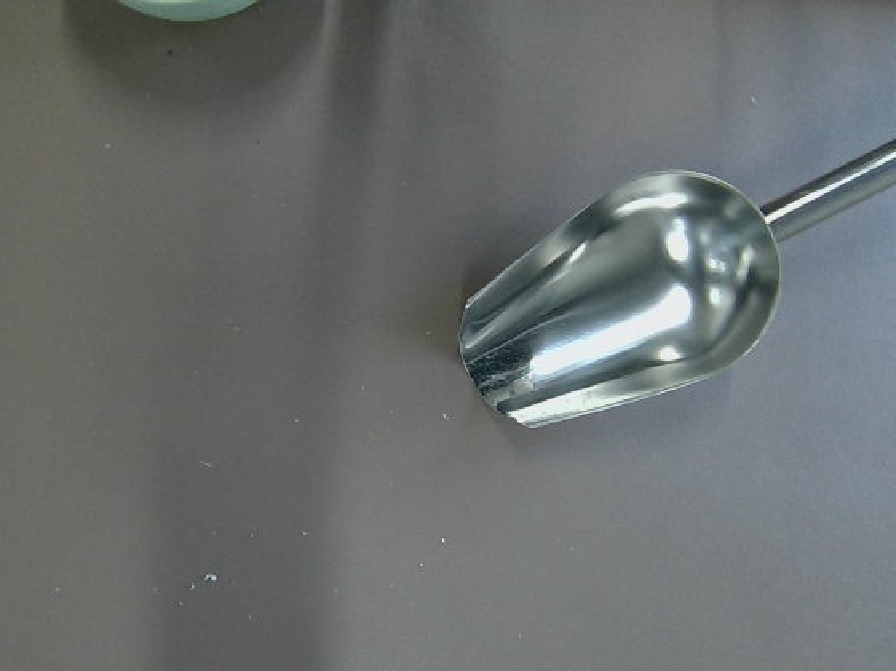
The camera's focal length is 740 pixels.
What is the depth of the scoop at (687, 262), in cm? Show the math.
Real size ≈ 9.6 cm
Endpoints: (644, 175), (736, 360)
Size in pixels = √((736 − 644)² + (360 − 175)²) = 207 px
Depth = focal length × real size / size in pixels = 740 × 9.6 / 207 = 34.3 cm
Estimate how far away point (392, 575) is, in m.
0.374
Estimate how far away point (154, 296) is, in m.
0.380
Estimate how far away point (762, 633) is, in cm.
37.0
